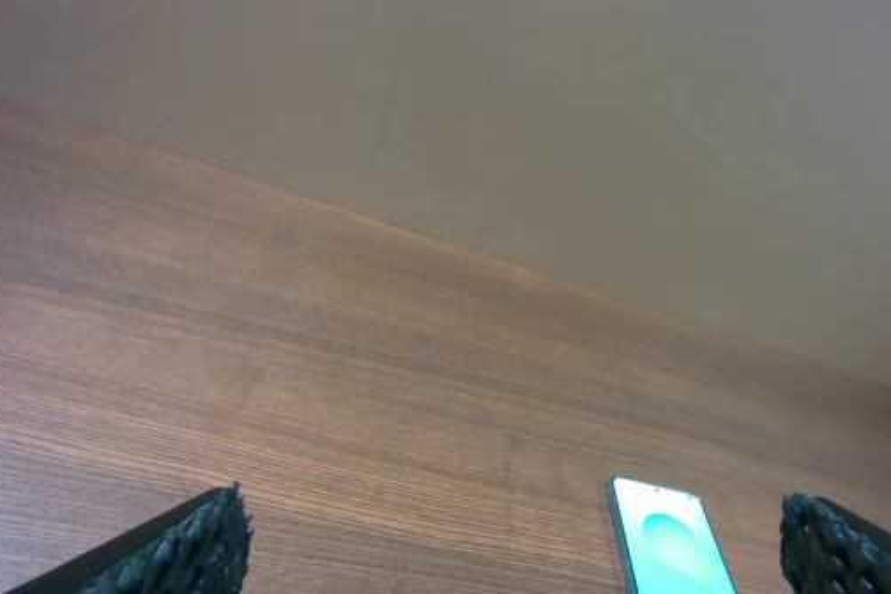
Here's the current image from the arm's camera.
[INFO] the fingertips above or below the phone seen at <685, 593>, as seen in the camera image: above
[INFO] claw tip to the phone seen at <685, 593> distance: 275 mm
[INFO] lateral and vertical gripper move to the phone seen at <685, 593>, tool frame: right 91 mm / down 210 mm
